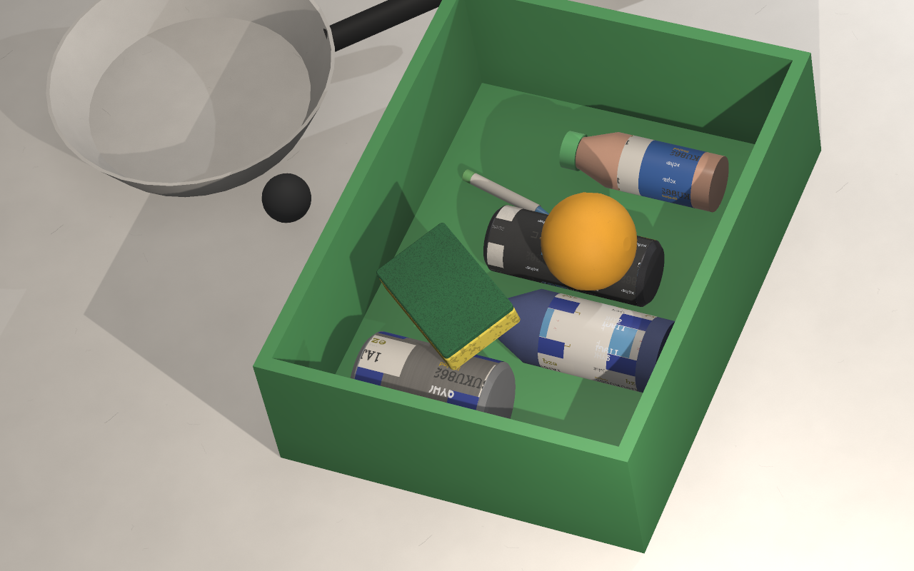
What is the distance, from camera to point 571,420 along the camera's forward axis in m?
3.048

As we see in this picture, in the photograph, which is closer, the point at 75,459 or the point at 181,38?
the point at 75,459

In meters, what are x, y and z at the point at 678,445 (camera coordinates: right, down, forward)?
(0.166, 0.119, 2.988)

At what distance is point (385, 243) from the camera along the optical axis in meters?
3.142

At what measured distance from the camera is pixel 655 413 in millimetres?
2912

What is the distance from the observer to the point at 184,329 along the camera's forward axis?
315.8 centimetres

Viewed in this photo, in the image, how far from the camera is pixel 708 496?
2992mm

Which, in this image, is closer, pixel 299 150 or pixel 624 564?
pixel 624 564

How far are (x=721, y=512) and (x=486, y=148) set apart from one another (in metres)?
0.408

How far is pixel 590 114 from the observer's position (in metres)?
3.229

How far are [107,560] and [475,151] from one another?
0.463 meters

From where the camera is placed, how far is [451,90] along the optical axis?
3.203 metres

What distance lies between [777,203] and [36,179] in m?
0.621

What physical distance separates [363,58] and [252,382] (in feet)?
1.091

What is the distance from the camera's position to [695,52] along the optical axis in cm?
312.1

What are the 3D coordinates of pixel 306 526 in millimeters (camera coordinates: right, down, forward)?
(-114, 183, 3027)

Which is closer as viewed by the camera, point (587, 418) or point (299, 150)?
point (587, 418)
